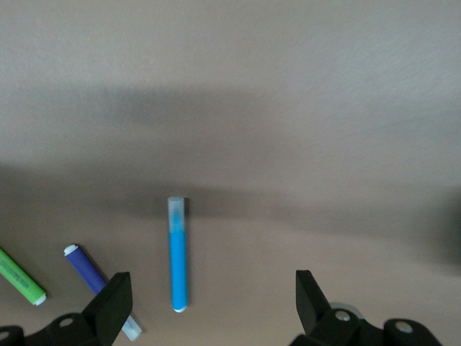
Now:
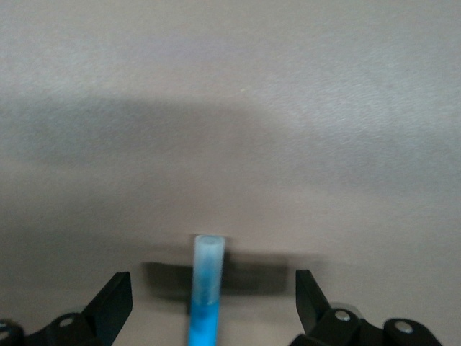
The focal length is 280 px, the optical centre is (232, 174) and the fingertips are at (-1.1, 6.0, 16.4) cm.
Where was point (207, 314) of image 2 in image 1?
[177, 238]
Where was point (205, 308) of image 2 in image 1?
[175, 235]
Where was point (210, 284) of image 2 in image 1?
[176, 222]
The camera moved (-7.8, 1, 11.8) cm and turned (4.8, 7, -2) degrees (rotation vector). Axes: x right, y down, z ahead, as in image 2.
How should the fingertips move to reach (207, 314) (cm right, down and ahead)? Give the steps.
Same point in image 1: (177, 238)
Lens distortion: small
With the camera's turn undone = (177, 238) rotated by (-4.8, -7, 2) degrees = (136, 263)
Shift in x = 136 - 207 = -71 px
Pixels from centre = 136 - 232 = -96 px
Depth = (focal length * move right - pixels from centre * move ahead) / shift = (280 * (-7.8) - (-96) * 11.8) / (-71) = (-2184 - (-1132.8)) / (-71) = -1051.2 / (-71) = 14.8 cm
Right of the camera = (x - centre x) * depth / focal length = (207 - 232) * 14.8 / 280 = -1.3 cm
Down from the camera = (y - centre y) * depth / focal length = (314 - 174) * 14.8 / 280 = 7.4 cm
Offset = (right, down, depth) - fingertips = (-1.3, 7.4, 14.8) - (-1.1, 6.0, 16.4) = (-0.2, 1.4, -1.6) cm
Would closing now pinch that exact spot? maybe
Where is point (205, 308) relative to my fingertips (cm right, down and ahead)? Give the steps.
Same point in image 1: (175, 235)
Lens distortion: small
With the camera's turn undone = (175, 235) rotated by (-4.8, -7, 2) degrees = (134, 260)
Shift in x = 134 - 205 = -71 px
Pixels from centre = 134 - 232 = -98 px
Depth = (focal length * move right - pixels from centre * move ahead) / shift = (280 * (-7.8) - (-98) * 11.8) / (-71) = (-2184 - (-1156.4)) / (-71) = -1027.6 / (-71) = 14.5 cm
Right of the camera = (x - centre x) * depth / focal length = (205 - 232) * 14.5 / 280 = -1.4 cm
Down from the camera = (y - centre y) * depth / focal length = (308 - 174) * 14.5 / 280 = 6.9 cm
Offset = (right, down, depth) - fingertips = (-1.4, 6.9, 14.5) - (-1.1, 6.0, 16.4) = (-0.3, 0.9, -1.9) cm
Would closing now pinch that exact spot? yes
